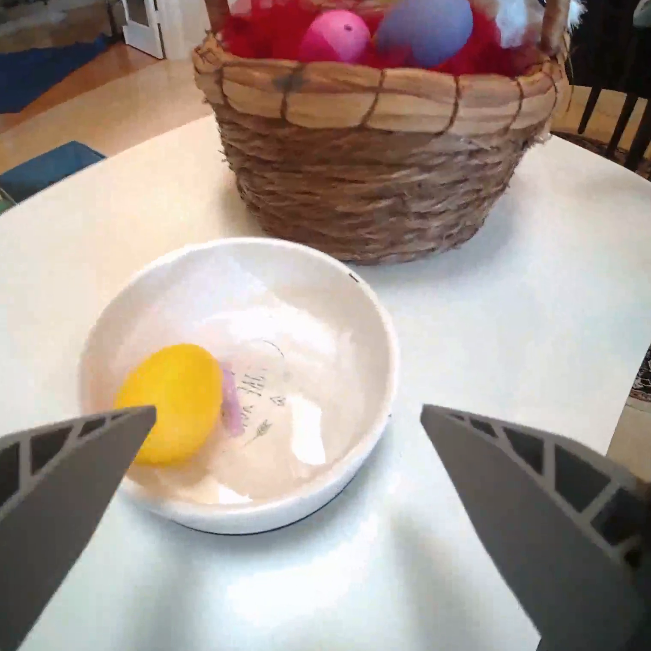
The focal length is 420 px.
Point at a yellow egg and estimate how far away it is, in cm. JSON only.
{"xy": [179, 381], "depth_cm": 16.2}
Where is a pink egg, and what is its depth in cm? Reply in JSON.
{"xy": [339, 36], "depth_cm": 22.1}
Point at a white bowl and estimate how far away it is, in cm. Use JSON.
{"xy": [305, 337], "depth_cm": 22.1}
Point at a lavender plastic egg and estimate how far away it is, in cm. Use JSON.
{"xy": [430, 24], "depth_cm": 19.9}
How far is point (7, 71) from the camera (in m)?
3.154
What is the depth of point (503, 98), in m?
0.187
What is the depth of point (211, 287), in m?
0.226
